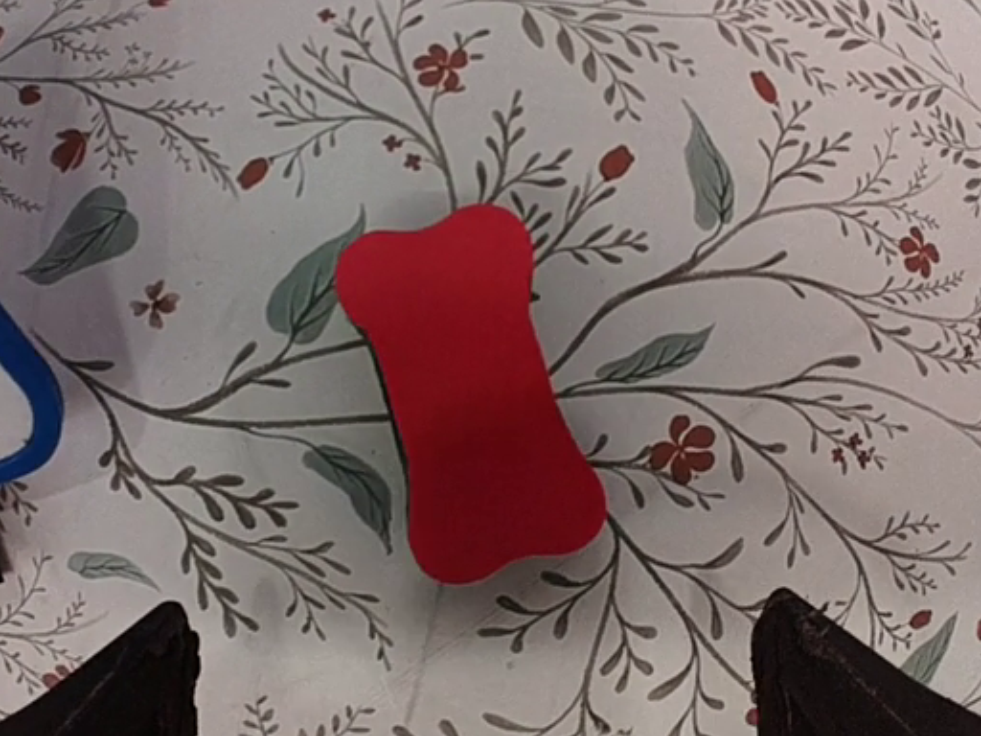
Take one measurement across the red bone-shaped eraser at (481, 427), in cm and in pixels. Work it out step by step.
Real size ≈ 6.6 cm
Opposite edges: (424, 229), (519, 560)
Apparent size = sqrt((519 - 424)^2 + (560 - 229)^2) = 344 px
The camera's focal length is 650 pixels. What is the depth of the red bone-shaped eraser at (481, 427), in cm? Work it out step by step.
Depth = focal length * real size / apparent size = 650 * 6.6 / 344 = 12.5 cm
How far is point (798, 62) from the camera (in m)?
0.16
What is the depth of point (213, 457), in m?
0.13
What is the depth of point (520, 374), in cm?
12.1
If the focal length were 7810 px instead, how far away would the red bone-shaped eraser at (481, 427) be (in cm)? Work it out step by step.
Depth = focal length * real size / apparent size = 7810 * 6.6 / 344 = 149.8 cm
